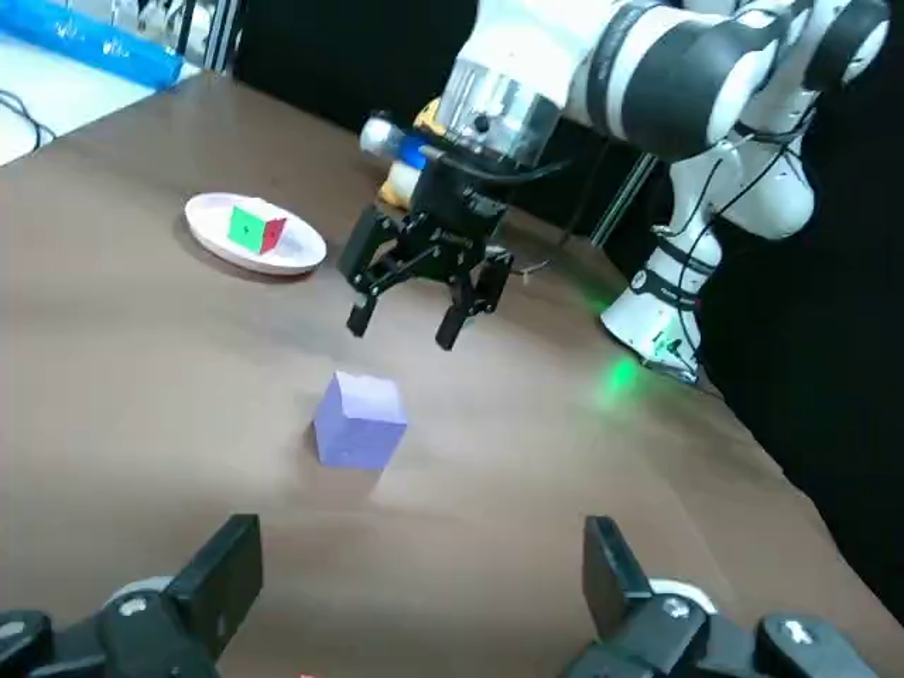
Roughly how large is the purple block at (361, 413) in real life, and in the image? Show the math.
Actual span ~ 8.0 cm
Endpoints: (353, 466), (367, 376)
Span in pixels = sqrt((367 - 353)**2 + (466 - 376)**2) = 91 px
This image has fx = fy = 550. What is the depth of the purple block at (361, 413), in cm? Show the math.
Distance from the camera = focal length * actual span / span in pixels = 550 * 8.0 / 91 = 48.4 cm
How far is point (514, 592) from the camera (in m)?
0.460
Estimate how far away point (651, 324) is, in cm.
102.7
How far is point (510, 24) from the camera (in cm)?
42.0
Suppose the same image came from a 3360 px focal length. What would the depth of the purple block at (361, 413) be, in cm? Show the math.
Distance from the camera = focal length * actual span / span in pixels = 3360 * 8.0 / 91 = 295.4 cm
